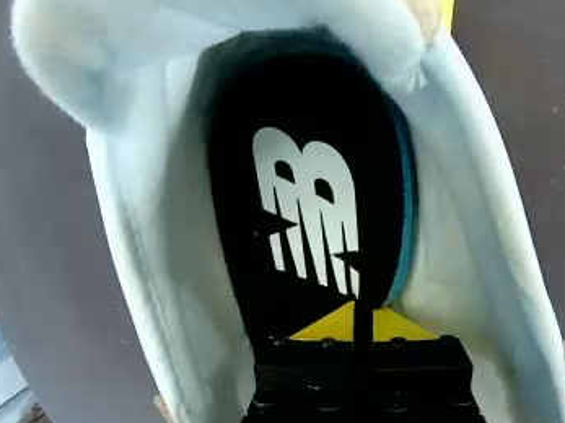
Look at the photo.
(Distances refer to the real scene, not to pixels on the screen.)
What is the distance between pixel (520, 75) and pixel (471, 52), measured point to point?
roughly 2.3 centimeters
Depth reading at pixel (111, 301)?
roughly 18.5 centimeters
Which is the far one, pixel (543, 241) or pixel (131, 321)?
pixel (131, 321)
